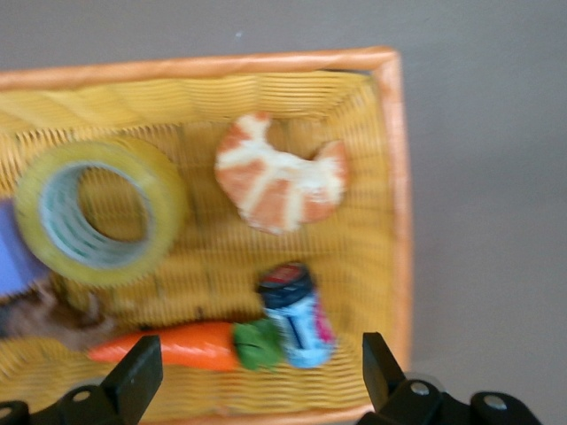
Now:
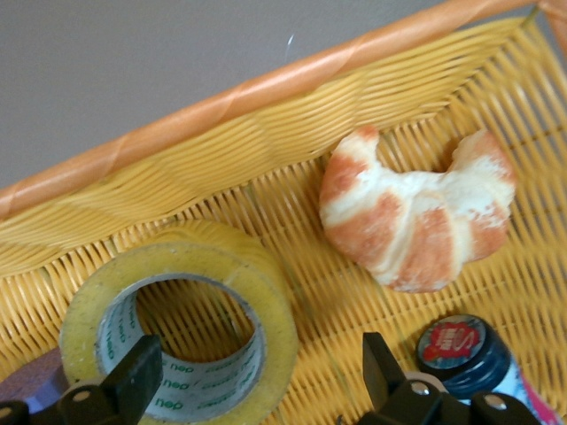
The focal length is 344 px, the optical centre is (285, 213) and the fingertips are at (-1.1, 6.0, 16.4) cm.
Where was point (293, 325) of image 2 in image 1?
[175, 224]
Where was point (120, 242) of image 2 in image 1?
[78, 135]
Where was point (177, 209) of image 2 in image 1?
[124, 126]
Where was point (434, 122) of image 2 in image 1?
[317, 125]
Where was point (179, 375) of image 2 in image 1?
[94, 241]
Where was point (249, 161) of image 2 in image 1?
[179, 109]
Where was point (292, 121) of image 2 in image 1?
[209, 92]
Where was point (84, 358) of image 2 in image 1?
[31, 201]
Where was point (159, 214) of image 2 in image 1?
[110, 125]
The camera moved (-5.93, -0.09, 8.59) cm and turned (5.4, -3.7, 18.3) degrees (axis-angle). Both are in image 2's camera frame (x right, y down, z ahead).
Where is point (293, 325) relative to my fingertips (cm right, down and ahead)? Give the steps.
In image 1: (175, 224)
Lens distortion: small
With the camera's turn undone = (175, 224) rotated by (-5.4, 3.7, -18.3) degrees = (212, 286)
Disparity in x = 212 - 293 = -81 px
Pixels from centre = 212 - 285 = -73 px
Depth = (focal length × move right - pixels from centre × move ahead) / disparity = (344 × (-5.93) - (-73) × 8.59) / (-81) = (-2039.92 - (-627.07)) / (-81) = -1412.85 / (-81) = 17.4 cm
Right of the camera = (x - centre x) × depth / focal length = (293 - 285) × 17.4 / 344 = 0.4 cm
Down from the camera = (y - centre y) × depth / focal length = (325 - 213) × 17.4 / 344 = 5.7 cm
From the fingertips = (right, down, depth) - fingertips = (0.4, 5.7, 17.4) - (-1.1, 6.0, 16.4) = (1.5, -0.3, 1.0) cm
Between the fingers? maybe
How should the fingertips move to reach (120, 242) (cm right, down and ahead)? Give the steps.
In image 1: (78, 135)
Lens distortion: small, but the shift is too small to rely on once the turn is undone
Depth ≈ 20.2 cm
Right of the camera = (x - centre x) × depth / focal length = (120 - 285) × 20.2 / 344 = -9.7 cm
Down from the camera = (y - centre y) × depth / focal length = (242 - 213) × 20.2 / 344 = 1.7 cm
From the fingertips = (right, down, depth) - fingertips = (-9.7, 1.7, 20.2) - (-1.1, 6.0, 16.4) = (-8.6, -4.3, 3.8) cm
Between the fingers? no
